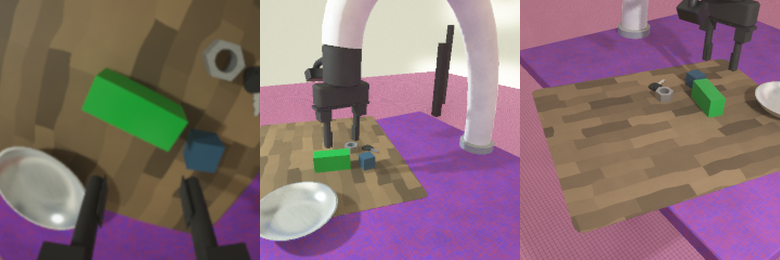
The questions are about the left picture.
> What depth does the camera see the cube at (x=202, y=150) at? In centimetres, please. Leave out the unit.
18
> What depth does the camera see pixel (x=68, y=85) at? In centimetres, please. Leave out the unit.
19
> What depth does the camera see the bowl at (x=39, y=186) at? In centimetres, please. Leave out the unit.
25
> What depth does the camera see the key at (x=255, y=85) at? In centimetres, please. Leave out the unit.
17
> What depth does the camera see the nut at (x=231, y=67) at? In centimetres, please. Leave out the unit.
16
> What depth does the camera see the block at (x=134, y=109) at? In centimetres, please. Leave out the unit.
16
